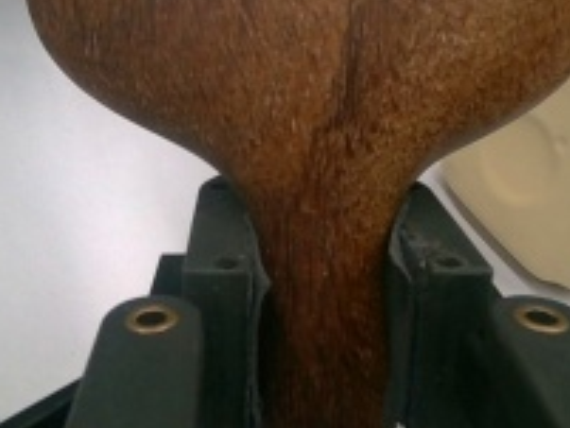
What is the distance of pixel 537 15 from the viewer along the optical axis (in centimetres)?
8.3

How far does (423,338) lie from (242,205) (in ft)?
0.10

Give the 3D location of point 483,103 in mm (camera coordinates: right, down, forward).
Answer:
(27, -15, 84)

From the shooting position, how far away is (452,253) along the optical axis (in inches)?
3.09

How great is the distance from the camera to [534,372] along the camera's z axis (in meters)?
0.06

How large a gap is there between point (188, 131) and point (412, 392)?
0.146ft

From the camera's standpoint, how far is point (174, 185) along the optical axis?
23.5 centimetres

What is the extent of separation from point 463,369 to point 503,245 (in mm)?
165

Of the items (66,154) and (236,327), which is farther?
(66,154)

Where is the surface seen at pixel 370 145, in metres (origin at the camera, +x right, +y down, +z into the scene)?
(0.011, -0.009, 0.083)

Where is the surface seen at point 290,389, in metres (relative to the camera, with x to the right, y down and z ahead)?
(0.001, 0.023, 0.081)

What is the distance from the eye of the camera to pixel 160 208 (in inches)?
8.86

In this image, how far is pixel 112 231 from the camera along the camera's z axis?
0.21m

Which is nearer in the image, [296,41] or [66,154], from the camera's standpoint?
[296,41]

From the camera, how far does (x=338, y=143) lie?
8.3cm

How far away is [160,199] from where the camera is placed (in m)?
0.23

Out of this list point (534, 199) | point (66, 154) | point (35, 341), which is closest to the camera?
point (35, 341)

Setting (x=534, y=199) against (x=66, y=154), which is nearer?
(x=534, y=199)

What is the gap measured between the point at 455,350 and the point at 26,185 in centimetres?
18.7

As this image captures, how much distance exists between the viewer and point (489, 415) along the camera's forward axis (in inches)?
2.87

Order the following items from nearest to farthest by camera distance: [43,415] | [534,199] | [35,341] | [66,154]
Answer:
[43,415]
[35,341]
[534,199]
[66,154]
